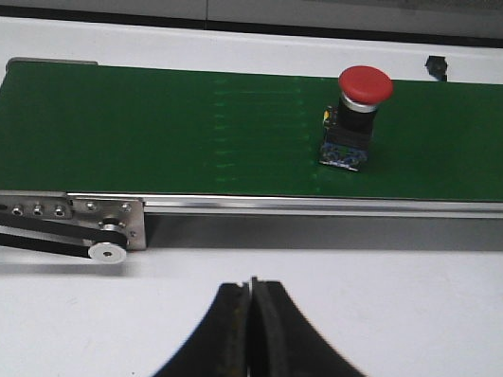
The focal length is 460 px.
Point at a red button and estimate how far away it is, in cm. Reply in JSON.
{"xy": [364, 84], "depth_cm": 33.5}
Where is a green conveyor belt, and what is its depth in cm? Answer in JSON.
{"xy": [73, 128], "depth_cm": 37.3}
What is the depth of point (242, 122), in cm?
39.7
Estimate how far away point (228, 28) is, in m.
0.607
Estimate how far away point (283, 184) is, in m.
0.359
